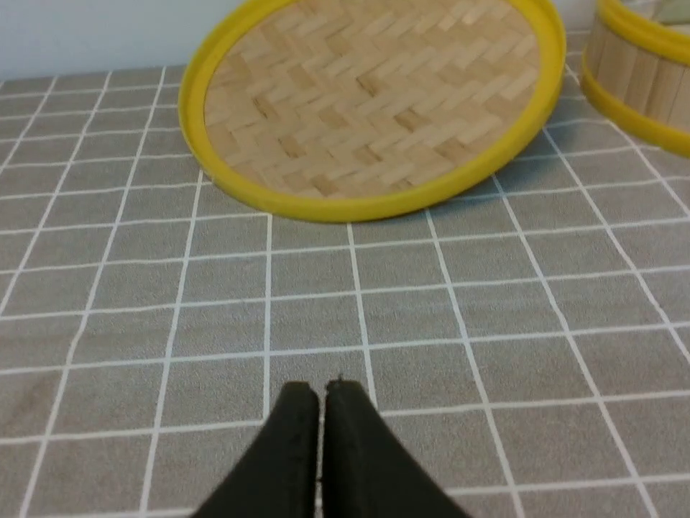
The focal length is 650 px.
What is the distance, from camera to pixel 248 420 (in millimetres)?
278

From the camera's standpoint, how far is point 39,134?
47.8cm

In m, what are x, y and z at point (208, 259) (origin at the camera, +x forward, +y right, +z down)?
(0.363, -0.077, 0.000)

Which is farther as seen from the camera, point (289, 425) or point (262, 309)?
point (262, 309)

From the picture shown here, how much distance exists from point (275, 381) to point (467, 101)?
23.3 cm

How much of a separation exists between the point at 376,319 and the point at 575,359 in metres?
0.093

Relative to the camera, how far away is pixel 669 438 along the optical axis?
27.0 cm

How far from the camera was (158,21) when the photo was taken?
1.784 feet

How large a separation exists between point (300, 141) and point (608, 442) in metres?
0.251

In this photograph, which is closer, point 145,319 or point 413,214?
point 145,319

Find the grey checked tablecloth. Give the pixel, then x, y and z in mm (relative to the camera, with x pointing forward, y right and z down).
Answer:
(60, 287), at (347, -155, 16)

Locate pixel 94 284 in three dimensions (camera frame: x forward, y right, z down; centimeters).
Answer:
(34.9, -13.7, 1.4)

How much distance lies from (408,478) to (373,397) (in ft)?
0.682

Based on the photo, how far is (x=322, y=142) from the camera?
1.368ft

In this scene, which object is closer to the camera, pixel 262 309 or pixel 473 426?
pixel 473 426

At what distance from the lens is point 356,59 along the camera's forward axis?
0.460 m

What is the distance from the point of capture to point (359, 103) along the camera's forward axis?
1.433 ft

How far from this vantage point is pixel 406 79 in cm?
44.7
